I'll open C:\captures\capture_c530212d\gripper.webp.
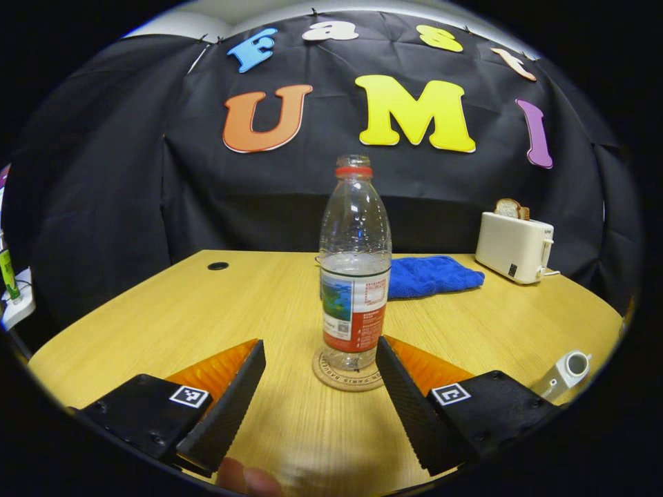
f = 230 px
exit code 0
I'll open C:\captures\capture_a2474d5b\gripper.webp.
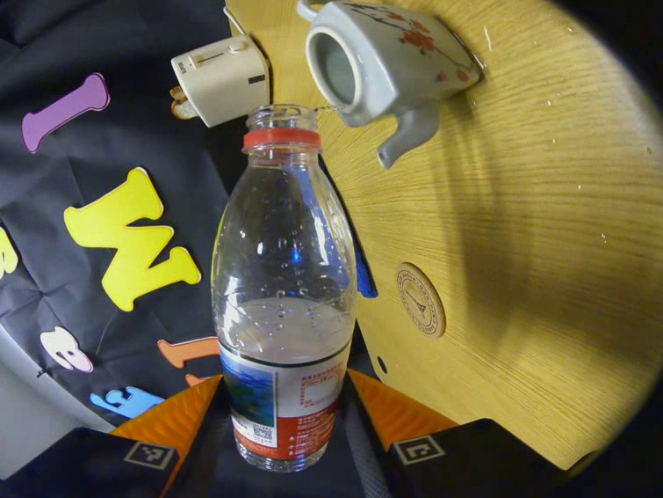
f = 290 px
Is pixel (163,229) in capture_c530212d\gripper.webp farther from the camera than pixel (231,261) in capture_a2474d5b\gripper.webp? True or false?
true
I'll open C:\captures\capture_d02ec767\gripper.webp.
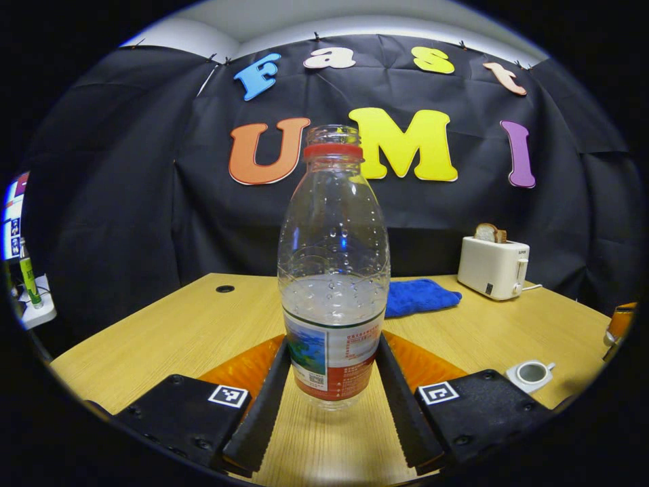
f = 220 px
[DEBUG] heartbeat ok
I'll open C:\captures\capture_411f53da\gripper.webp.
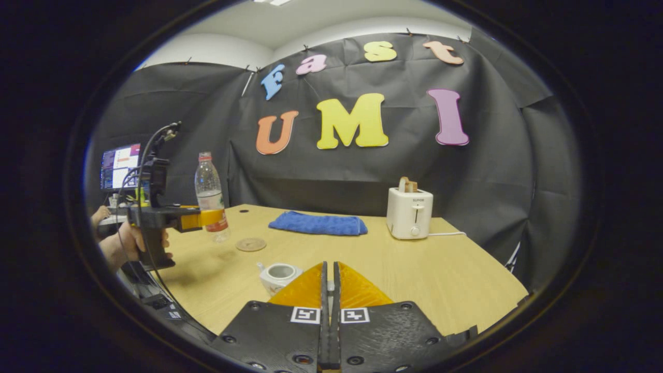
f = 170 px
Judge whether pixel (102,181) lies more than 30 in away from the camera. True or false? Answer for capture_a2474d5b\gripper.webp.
false
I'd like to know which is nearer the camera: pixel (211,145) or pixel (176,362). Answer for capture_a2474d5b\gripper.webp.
pixel (211,145)
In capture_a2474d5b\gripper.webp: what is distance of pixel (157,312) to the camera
about 25.3 in
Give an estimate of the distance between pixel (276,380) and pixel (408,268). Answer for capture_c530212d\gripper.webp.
about 13.5 in
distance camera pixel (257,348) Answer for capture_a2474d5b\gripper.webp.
about 3.5 in
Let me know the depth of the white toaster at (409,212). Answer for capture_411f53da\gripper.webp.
about 17.6 in
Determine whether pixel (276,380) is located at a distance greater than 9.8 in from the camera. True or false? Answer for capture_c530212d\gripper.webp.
false
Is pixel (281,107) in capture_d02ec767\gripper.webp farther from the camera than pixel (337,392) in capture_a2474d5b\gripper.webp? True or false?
true
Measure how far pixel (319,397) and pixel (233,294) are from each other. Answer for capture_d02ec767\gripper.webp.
about 17.8 in
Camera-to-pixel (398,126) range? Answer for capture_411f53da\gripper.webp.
about 24.1 in
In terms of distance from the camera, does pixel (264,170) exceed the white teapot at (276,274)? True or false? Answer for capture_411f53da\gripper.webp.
true
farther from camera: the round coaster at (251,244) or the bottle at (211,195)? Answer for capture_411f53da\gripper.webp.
the round coaster
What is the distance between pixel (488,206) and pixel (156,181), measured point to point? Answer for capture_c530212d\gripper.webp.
about 42.2 in
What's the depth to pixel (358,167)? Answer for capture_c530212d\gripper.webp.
about 6.3 in
